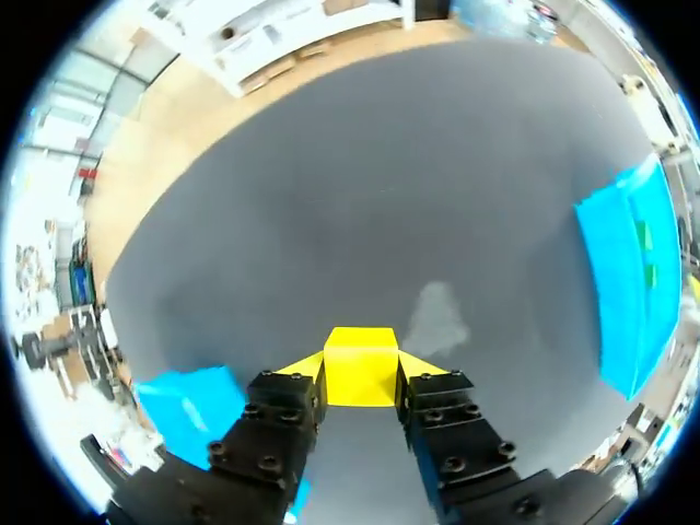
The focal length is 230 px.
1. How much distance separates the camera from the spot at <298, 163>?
That's 0.180 m.
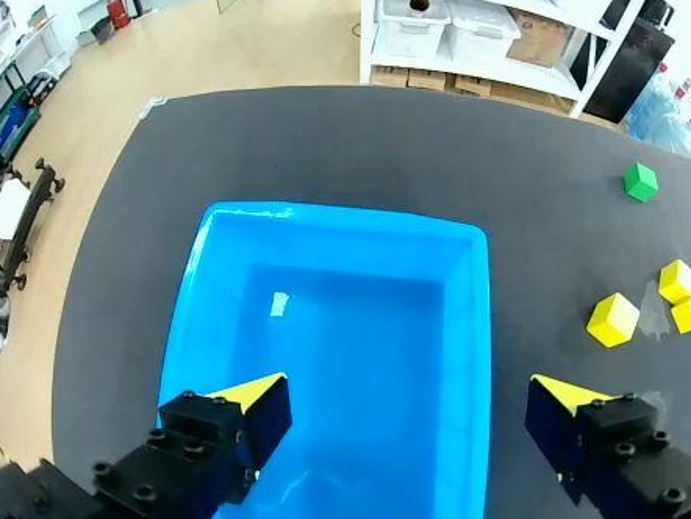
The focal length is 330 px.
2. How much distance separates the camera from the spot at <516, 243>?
That's 0.250 m.
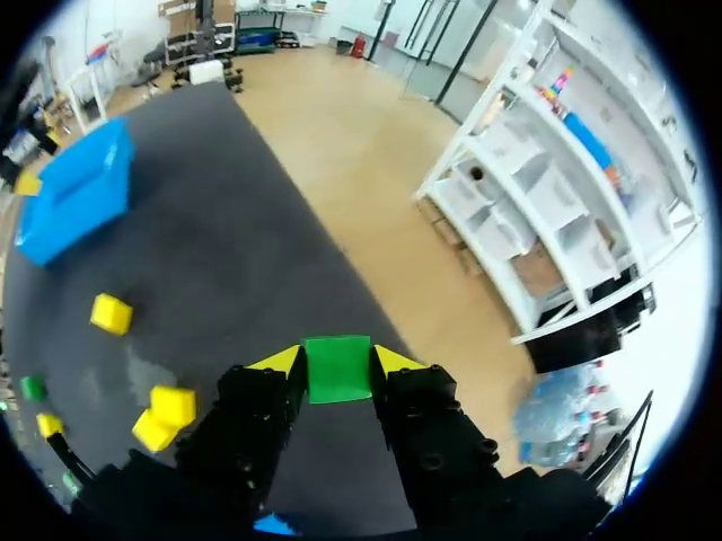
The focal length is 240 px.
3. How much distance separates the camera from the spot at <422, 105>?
That's 2.143 m.
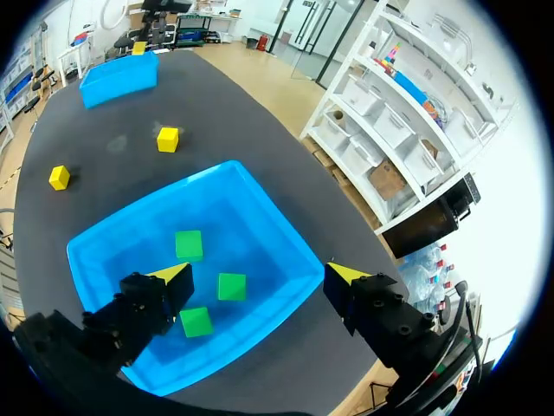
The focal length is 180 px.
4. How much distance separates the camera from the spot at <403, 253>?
That's 1.269 m.
